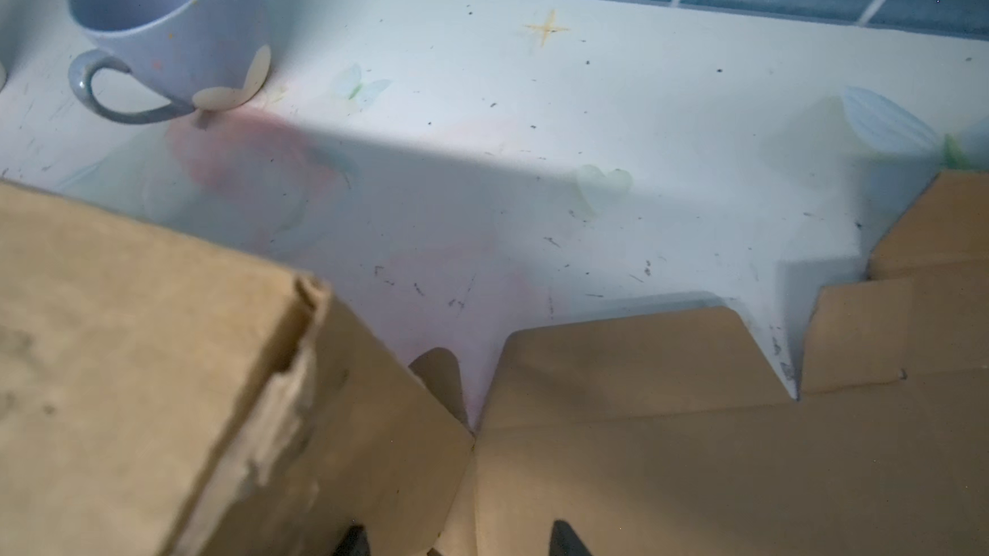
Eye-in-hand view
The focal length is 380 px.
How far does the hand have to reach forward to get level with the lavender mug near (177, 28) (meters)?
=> In the pointing direction, the distance still to close between the jaws and the lavender mug near (177, 28) is 0.224 meters.
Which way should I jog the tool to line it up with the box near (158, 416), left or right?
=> Relative to my fingers, the box near (158, 416) is on my left.
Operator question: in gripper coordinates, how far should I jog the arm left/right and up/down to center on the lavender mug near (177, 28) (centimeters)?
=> The in-plane displacement from the gripper axis to the lavender mug near (177, 28) amounts to 16.5 centimeters left and 13.3 centimeters up.
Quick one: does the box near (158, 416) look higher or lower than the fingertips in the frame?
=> The box near (158, 416) is higher in the frame.
